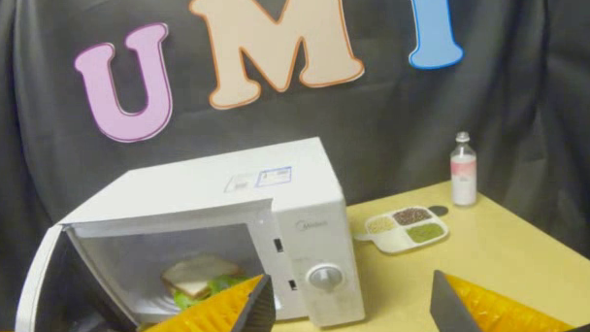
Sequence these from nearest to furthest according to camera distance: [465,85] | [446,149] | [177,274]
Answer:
[177,274], [465,85], [446,149]

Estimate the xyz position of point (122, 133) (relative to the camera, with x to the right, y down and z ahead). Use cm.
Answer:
(-44.8, -8.6, 71.2)

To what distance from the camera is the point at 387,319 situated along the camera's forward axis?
399 millimetres

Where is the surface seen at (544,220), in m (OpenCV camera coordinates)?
(0.817, 0.227, 0.779)

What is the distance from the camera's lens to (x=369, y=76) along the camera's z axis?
665 mm

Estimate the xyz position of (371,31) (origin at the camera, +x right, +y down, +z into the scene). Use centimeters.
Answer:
(16.2, -34.2, 62.3)

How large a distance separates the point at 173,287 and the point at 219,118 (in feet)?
1.385

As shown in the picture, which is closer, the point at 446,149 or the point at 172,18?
the point at 172,18

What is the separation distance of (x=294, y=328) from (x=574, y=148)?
2.978 ft

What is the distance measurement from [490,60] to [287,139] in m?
0.570

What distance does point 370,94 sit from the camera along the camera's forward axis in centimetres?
68.2

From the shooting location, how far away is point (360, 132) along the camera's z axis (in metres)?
0.716

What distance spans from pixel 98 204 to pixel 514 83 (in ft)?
3.346

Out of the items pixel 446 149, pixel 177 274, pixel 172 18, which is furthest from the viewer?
pixel 446 149

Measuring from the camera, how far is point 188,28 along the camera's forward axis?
614 millimetres

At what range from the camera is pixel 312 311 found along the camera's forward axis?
382 millimetres

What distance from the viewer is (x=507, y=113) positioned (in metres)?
0.718

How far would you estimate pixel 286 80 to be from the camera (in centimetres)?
66.0

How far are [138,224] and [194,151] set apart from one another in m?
0.376

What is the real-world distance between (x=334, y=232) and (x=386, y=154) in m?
0.455

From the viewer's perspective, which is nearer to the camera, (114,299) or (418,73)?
(114,299)

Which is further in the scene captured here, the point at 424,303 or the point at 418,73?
the point at 418,73

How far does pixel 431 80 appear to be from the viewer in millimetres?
674
